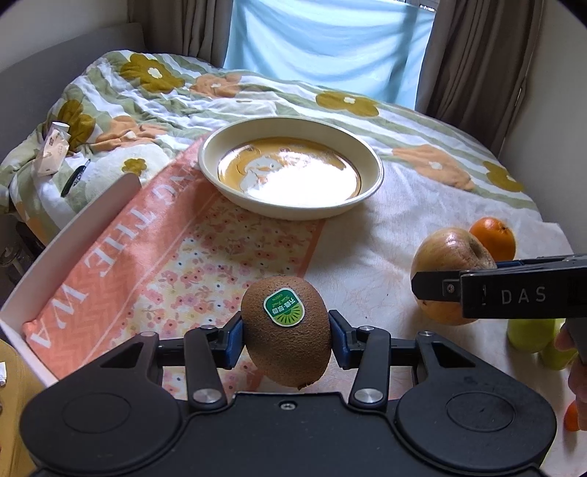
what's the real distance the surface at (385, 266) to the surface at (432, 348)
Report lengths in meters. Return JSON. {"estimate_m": 0.152}
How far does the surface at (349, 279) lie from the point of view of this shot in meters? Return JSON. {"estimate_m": 0.220}
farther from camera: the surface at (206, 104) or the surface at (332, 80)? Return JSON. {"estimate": "surface at (332, 80)"}
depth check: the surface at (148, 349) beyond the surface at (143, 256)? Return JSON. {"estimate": false}
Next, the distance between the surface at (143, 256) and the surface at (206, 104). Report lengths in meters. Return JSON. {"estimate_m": 0.936}
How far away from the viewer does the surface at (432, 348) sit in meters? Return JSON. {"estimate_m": 0.085}
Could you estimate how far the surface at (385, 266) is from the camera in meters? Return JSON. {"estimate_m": 0.231}
